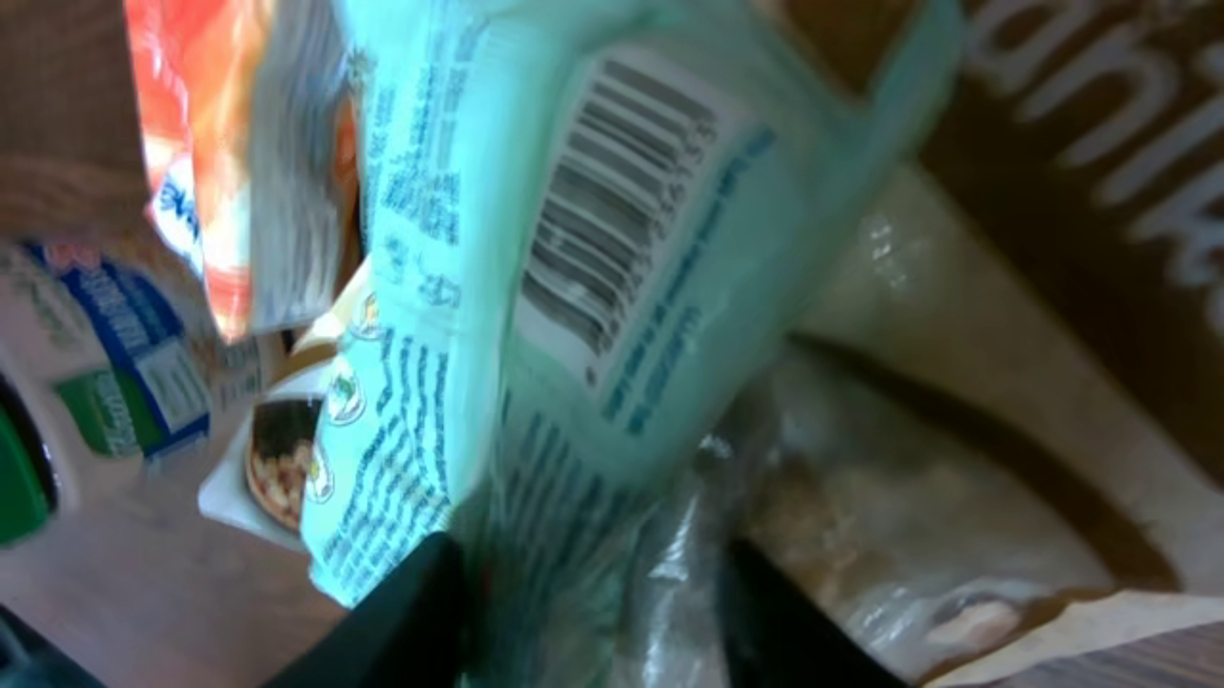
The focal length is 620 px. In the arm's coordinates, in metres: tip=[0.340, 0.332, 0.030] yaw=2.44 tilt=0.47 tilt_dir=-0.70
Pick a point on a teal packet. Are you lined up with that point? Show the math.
Teal packet: pixel (572, 249)
Going straight down, the gripper lands at: (605, 569)
Gap right in the image ≈ -0.001 m
Gap up in the image ≈ 0.051 m
Image right, in the arm's axes = (cos(yaw), sin(yaw)) = (cos(2.44), sin(2.44)) = (-0.764, 0.645)
Image up, in the arm's axes = (-sin(yaw), cos(yaw)) = (-0.645, -0.764)
Move = gap right × image right + gap up × image up = -0.001 × (-0.764, 0.645) + 0.051 × (-0.645, -0.764) = (-0.032, -0.040) m
New position = tip + move = (0.340, 0.332) + (-0.032, -0.040) = (0.308, 0.292) m
Distance to move = √((-0.032)² + (-0.040)²) = 0.051 m
Lined up (within 0.02 m)? 0.051 ≥ 0.02, so no
